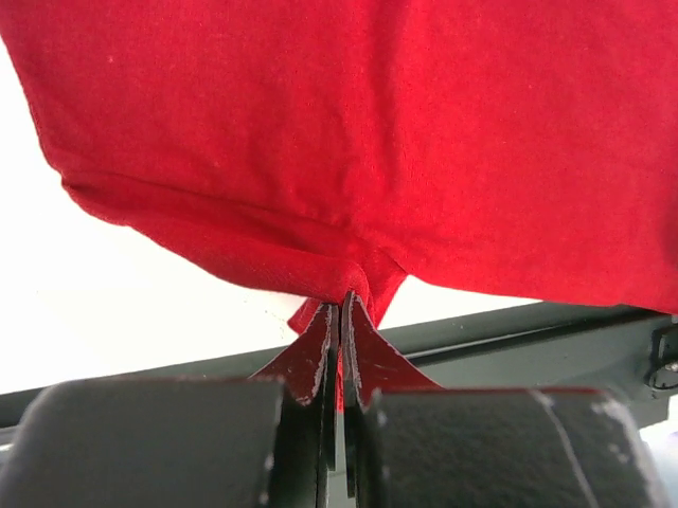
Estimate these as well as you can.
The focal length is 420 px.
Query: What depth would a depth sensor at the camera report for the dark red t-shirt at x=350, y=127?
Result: Around 25.3 centimetres.
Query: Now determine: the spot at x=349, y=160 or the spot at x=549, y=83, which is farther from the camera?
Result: The spot at x=549, y=83 is further.
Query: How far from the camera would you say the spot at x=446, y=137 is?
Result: I'd estimate 27.6 centimetres.
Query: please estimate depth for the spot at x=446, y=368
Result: Around 31.1 centimetres.
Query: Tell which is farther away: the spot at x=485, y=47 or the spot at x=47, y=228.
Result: The spot at x=485, y=47 is deeper.
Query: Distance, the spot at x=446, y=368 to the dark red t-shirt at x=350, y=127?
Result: Roughly 18.8 centimetres.
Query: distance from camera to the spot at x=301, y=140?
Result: I'd estimate 24.4 centimetres.
